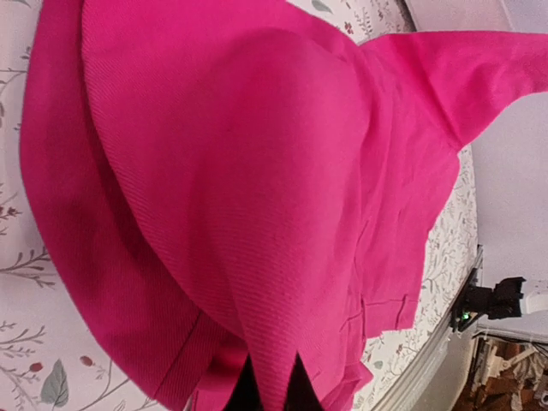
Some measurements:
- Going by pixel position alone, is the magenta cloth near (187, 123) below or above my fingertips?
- Above.
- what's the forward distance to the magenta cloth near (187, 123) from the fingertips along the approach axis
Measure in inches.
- 3.2 inches.
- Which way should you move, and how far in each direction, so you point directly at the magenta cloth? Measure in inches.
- 1.7 inches left; 2.5 inches up.
